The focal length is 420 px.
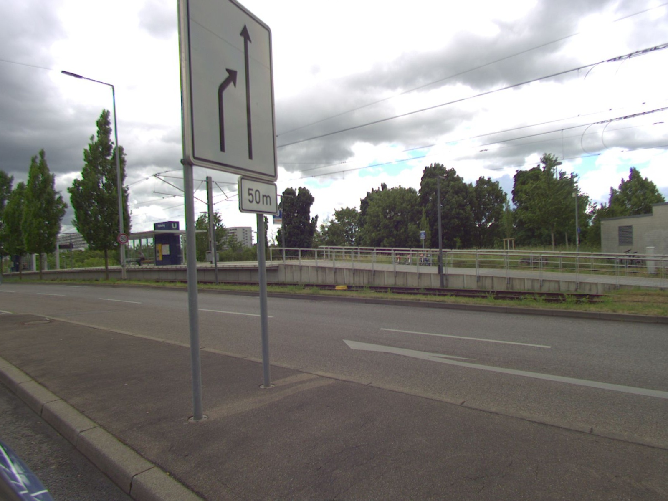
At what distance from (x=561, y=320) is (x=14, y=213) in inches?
1633

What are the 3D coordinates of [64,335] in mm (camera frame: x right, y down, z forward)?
(-4758, 1467, 7403)

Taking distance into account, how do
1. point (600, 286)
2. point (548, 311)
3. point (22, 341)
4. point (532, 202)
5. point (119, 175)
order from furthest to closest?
point (532, 202) > point (119, 175) > point (600, 286) > point (548, 311) > point (22, 341)

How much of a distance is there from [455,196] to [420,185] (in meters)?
5.05

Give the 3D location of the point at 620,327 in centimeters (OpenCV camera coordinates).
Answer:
(528, 139, 764)

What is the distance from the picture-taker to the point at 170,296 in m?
16.5

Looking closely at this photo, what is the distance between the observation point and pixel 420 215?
4521 centimetres

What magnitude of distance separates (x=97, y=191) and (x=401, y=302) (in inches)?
848

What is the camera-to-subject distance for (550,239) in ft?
123

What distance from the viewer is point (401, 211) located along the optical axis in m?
44.0

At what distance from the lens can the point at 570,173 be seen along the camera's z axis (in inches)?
1178

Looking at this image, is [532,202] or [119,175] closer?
[119,175]

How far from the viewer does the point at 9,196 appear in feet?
130

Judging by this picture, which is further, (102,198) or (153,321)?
(102,198)

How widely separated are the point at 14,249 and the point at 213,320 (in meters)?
34.7

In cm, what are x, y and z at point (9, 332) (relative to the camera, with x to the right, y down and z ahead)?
(-606, 149, 781)

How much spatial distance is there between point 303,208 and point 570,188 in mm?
35339

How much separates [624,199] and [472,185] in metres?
14.7

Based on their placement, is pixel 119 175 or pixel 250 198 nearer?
pixel 250 198

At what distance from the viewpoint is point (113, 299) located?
15.4 m

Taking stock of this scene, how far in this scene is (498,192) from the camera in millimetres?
46422

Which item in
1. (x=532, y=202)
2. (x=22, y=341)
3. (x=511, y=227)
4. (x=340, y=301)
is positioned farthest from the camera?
(x=511, y=227)

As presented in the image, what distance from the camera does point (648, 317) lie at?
822 centimetres
